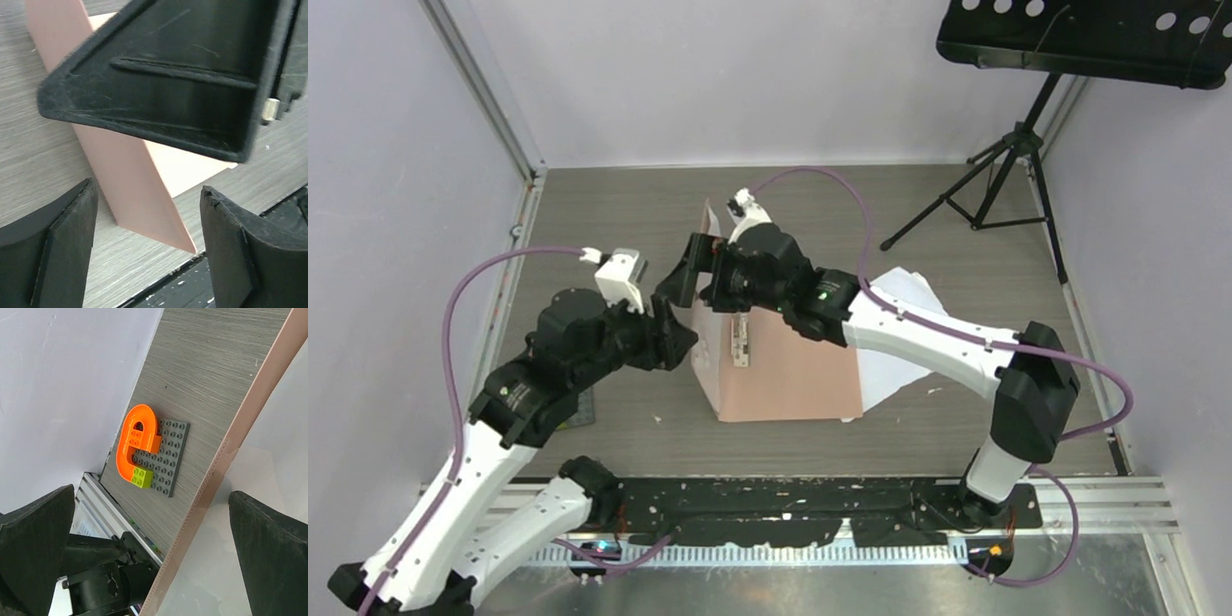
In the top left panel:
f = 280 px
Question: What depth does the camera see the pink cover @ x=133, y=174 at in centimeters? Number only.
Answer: 26.9

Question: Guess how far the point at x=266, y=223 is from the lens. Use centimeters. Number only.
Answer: 8.9

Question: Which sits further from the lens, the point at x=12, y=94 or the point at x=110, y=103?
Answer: point at x=12, y=94

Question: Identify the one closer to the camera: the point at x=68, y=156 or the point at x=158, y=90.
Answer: point at x=158, y=90

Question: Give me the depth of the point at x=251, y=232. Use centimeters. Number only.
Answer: 7.9

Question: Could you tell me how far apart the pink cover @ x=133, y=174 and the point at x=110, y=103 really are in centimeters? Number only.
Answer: 17.3

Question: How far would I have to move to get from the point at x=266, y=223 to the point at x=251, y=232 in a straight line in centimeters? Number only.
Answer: 1.3

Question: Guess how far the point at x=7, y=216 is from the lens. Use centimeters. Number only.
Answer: 33.9

